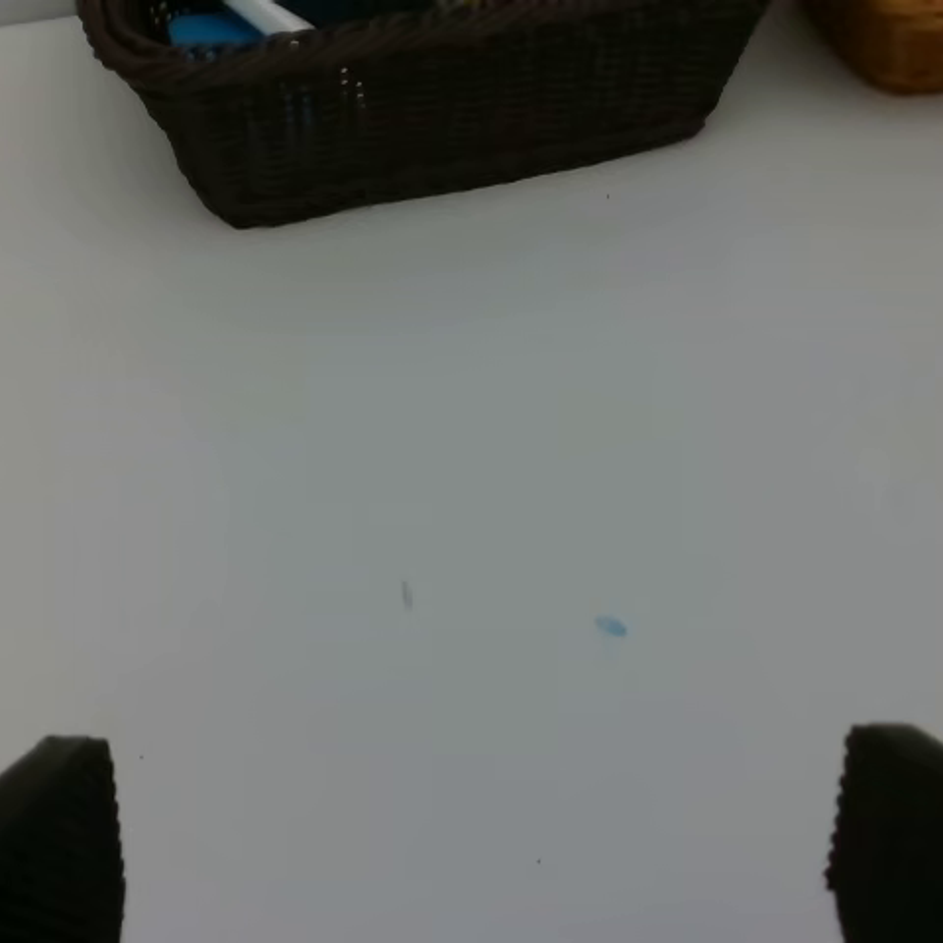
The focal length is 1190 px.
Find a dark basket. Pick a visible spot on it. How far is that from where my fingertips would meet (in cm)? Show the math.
Where the fingertips would meet: at (475, 767), depth ≈ 12.4 cm
Dark basket: at (452, 120), depth ≈ 49.5 cm
Ahead = object depth - fingertip depth = 49.5 - 12.4 = 37.1 cm
Right of the fingertips ≈ 0.1 cm
Down from the fingertips ≈ -17.7 cm
Distance = √(ahead² + right² + down²) = √(37.1² + 0.1² + (-17.7)²) = 41.1 cm
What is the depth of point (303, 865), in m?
0.355
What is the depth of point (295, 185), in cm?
50.2
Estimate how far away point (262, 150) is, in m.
0.477
